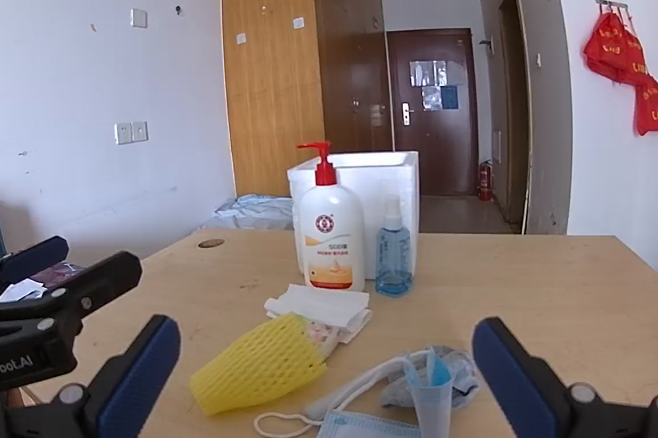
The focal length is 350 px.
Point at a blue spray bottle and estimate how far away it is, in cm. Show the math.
Pixel: (393, 254)
Endpoints: (392, 295), (397, 196)
Apparent size = √((397 - 392)² + (295 - 196)²) = 99 px
Real size ≈ 12.7 cm
Depth = focal length · real size / apparent size = 350 · 12.7 / 99 = 44.9 cm
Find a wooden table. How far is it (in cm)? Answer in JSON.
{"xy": [555, 302], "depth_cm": 36.5}
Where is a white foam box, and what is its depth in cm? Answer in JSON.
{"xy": [356, 205], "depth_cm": 42.3}
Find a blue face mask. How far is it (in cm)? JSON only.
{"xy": [382, 437], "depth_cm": 21.3}
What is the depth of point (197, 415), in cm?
25.2
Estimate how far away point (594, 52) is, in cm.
109.4
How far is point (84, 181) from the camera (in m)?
1.088
